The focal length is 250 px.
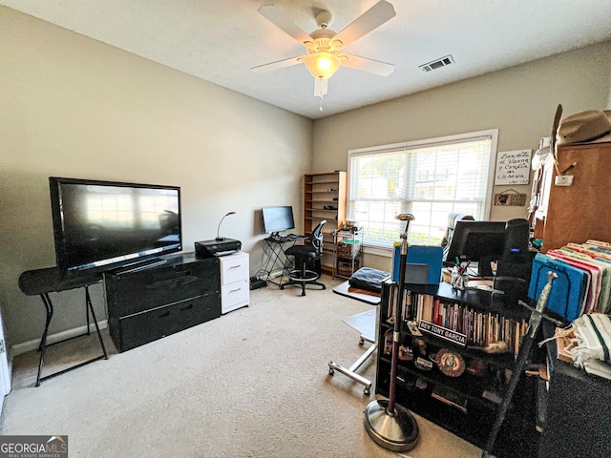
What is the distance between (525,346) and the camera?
104cm

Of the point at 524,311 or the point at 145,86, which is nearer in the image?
the point at 524,311

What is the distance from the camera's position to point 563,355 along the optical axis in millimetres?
787

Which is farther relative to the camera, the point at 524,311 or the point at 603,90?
the point at 603,90

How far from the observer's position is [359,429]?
143 centimetres

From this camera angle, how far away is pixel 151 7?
186 centimetres

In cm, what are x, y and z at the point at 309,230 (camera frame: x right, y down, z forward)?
(8, 3, 465)

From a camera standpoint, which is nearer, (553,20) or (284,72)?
(553,20)

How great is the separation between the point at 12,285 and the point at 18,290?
54 millimetres

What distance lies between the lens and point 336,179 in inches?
167

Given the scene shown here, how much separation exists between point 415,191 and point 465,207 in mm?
660

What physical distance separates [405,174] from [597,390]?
3.22 m

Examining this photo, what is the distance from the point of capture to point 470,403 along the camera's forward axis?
4.69 ft

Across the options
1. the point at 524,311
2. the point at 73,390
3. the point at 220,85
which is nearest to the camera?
the point at 524,311

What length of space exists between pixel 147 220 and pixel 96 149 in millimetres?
828

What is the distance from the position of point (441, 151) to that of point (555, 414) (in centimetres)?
314

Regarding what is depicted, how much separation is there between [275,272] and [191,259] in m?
1.75

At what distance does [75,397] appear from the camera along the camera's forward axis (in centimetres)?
164

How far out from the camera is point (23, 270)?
6.74 feet

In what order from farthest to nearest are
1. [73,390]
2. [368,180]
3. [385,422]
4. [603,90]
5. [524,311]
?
[368,180] > [603,90] > [73,390] > [385,422] > [524,311]

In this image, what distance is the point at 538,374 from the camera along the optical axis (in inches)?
46.5

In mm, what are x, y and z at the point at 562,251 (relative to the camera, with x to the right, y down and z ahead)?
(1271, 111, 1221)

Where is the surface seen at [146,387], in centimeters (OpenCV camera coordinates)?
(-112, 112, 173)
